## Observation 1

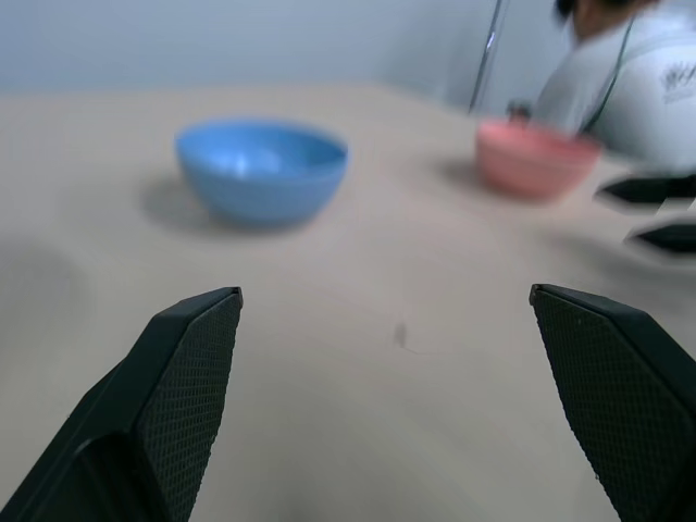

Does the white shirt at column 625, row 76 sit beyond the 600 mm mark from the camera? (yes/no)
yes

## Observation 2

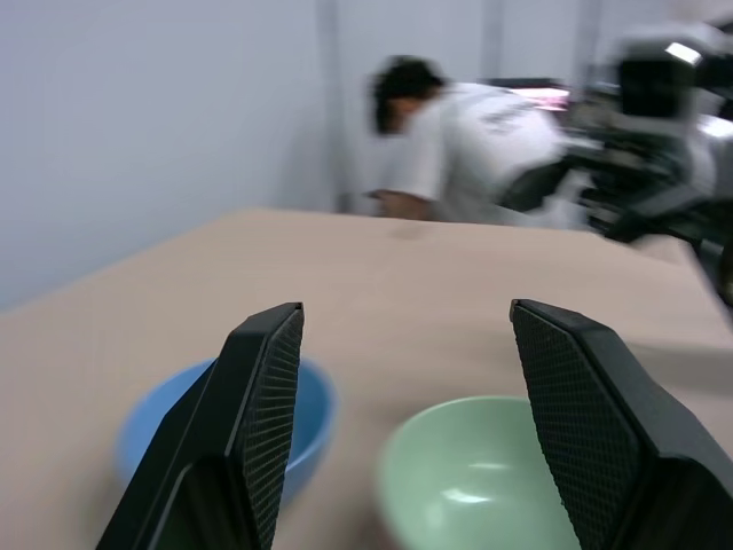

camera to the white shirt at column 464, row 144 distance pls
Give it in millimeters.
1015 mm

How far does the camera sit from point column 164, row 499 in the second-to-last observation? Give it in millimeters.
61 mm

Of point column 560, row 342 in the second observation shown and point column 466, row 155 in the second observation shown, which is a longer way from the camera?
point column 466, row 155 in the second observation shown

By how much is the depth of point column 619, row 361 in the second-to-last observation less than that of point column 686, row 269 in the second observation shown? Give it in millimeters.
506 mm

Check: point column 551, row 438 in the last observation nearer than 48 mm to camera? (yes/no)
no

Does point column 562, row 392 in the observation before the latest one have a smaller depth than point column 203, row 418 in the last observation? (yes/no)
no

